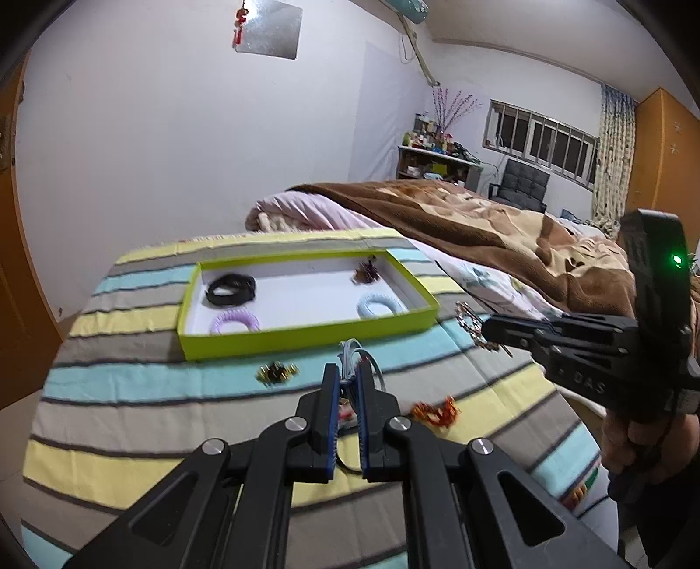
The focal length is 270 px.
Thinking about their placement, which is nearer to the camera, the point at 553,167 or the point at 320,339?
the point at 320,339

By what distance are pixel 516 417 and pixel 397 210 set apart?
2.163 feet

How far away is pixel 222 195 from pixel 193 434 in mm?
1339

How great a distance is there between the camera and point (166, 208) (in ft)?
3.304

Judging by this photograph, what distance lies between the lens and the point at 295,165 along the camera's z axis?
1.482m

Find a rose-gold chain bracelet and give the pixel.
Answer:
[470,326]

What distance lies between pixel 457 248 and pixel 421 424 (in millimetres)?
715

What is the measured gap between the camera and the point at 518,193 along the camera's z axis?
1911 mm

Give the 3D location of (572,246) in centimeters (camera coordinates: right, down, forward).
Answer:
(93.5, -22.6, 80.6)

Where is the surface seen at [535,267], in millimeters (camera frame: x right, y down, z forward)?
(549, -96, 636)

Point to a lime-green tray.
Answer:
(306, 339)

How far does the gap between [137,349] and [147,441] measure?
116mm

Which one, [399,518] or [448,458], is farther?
[399,518]

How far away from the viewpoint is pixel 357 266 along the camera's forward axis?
1.323ft

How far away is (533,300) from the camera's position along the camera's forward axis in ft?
1.665

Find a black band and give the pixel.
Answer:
(231, 289)

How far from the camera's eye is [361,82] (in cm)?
146.9

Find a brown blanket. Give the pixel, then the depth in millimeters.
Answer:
(502,244), 715 millimeters

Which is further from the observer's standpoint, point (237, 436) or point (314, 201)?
point (314, 201)

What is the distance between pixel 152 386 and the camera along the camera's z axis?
0.194 m

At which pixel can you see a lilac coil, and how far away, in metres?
[235,323], 0.279 metres

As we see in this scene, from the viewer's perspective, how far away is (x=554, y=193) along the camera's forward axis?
67.96 inches
